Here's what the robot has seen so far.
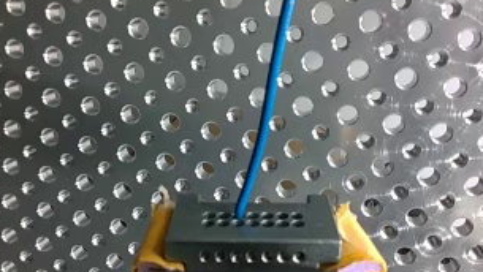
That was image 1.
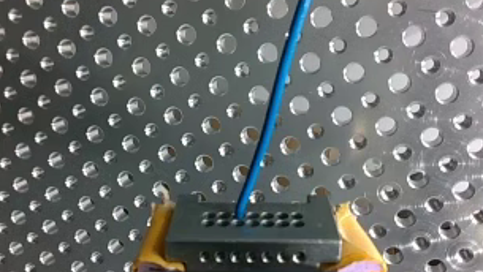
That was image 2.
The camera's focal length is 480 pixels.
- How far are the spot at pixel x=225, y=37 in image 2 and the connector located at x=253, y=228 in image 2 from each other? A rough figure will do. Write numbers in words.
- One hundred twenty-four millimetres
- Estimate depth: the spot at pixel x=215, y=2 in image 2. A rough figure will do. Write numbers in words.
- Two hundred twenty-two millimetres
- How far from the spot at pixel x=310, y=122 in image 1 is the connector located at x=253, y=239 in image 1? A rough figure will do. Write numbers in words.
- One hundred five millimetres
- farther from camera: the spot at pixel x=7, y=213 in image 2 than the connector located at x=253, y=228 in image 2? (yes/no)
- Yes
